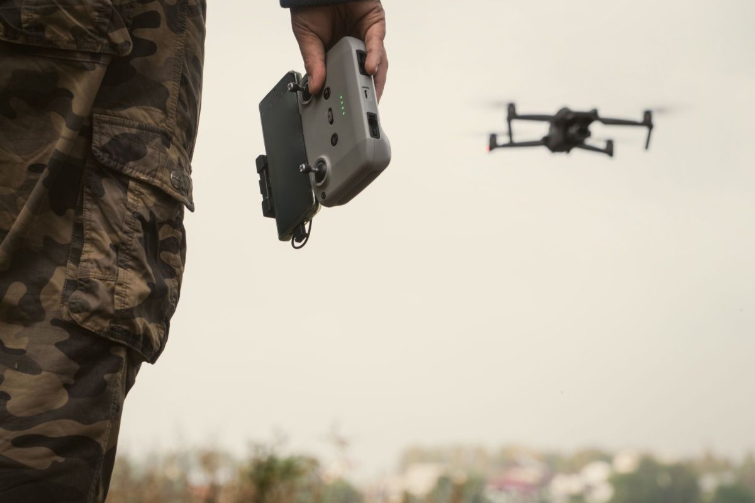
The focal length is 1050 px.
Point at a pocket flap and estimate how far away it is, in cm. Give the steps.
Location: (143, 155)
Opposite edges: (94, 124), (192, 186)
Apparent size = sqrt((192 - 94)**2 + (186 - 124)**2) = 116 px
Actual size ~ 9.5 cm
Distance = focal length * actual size / apparent size = 1050 * 9.5 / 116 = 86.0 cm
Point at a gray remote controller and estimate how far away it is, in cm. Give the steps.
Location: (343, 127)
Opposite edges: (340, 204), (346, 37)
Apparent size = sqrt((346 - 340)**2 + (204 - 37)**2) = 167 px
Actual size ~ 15.4 cm
Distance = focal length * actual size / apparent size = 1050 * 15.4 / 167 = 96.8 cm
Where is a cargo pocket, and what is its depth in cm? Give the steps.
Location: (131, 236)
Opposite edges: (121, 342), (137, 123)
Apparent size = sqrt((137 - 121)**2 + (342 - 123)**2) = 220 px
Actual size ~ 17.6 cm
Distance = focal length * actual size / apparent size = 1050 * 17.6 / 220 = 84.0 cm
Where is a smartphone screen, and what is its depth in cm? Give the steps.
Location: (287, 158)
Opposite edges: (280, 79), (290, 239)
Apparent size = sqrt((290 - 280)**2 + (239 - 79)**2) = 160 px
Actual size ~ 16.3 cm
Distance = focal length * actual size / apparent size = 1050 * 16.3 / 160 = 107.0 cm
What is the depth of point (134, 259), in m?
0.84
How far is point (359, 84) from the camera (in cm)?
94.9
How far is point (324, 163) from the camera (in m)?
0.98
